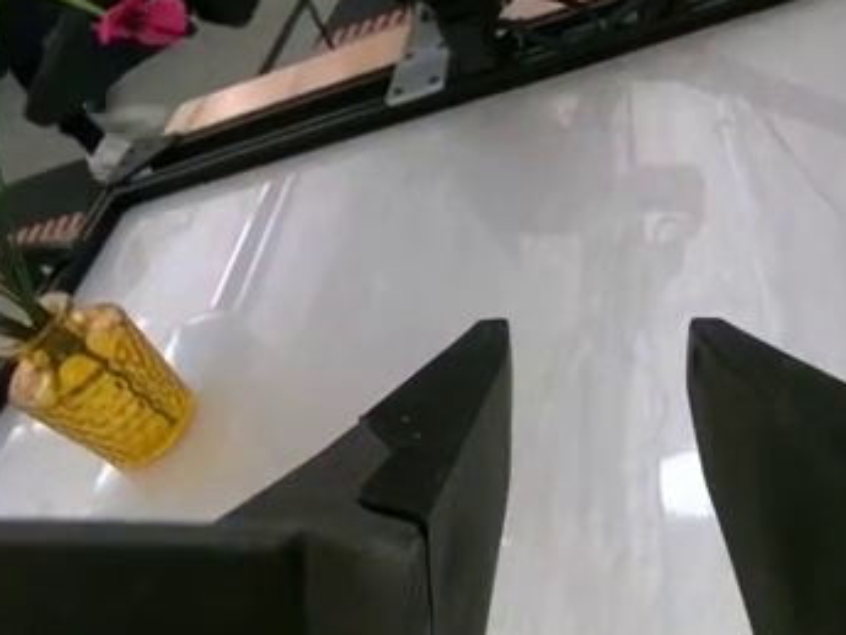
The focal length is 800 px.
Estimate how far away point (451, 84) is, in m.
0.638
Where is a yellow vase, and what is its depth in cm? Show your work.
Pixel: (94, 382)
Edge pixels: (34, 337), (184, 427)
Size in pixels = √((184 − 34)² + (427 − 337)²) = 175 px
Physical size ≈ 9.9 cm
Depth = focal length × physical size / size in pixels = 800 × 9.9 / 175 = 45.3 cm
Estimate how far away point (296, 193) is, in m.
0.642
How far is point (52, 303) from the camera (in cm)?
44.6
